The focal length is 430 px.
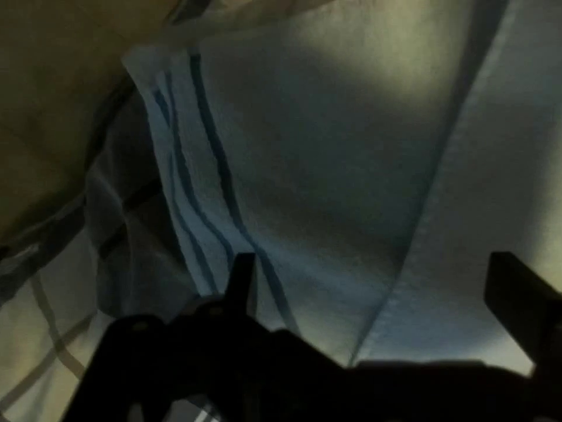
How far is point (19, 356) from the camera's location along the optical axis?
0.356 metres

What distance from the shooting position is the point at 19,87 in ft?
3.190

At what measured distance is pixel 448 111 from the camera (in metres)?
0.212

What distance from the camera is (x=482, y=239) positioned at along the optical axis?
8.49 inches

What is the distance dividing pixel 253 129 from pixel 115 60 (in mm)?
862

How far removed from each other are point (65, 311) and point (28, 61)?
0.826m

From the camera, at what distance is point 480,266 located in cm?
21.6

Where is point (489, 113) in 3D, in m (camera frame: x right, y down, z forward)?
(0.105, -0.049, 0.214)

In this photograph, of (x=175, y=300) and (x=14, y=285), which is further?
(x=14, y=285)

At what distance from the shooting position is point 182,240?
0.265 m

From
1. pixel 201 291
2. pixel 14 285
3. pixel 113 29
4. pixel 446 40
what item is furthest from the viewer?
pixel 113 29

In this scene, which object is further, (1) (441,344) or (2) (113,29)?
(2) (113,29)

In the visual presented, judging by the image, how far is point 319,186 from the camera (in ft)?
0.745

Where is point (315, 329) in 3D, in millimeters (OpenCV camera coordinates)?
(19, 65, 235)

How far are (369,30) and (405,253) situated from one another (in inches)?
4.60

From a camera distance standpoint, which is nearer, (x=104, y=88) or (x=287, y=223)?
(x=287, y=223)

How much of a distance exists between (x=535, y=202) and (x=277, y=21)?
16.8 cm

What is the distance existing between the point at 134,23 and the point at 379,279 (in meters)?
0.923

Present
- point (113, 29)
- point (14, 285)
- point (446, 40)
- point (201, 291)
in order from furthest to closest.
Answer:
point (113, 29) → point (14, 285) → point (201, 291) → point (446, 40)

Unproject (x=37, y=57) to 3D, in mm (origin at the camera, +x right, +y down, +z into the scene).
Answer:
(-530, -335, 955)

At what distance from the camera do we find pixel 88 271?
0.350m

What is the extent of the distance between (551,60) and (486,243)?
9.7cm

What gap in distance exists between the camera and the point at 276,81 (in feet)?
0.766
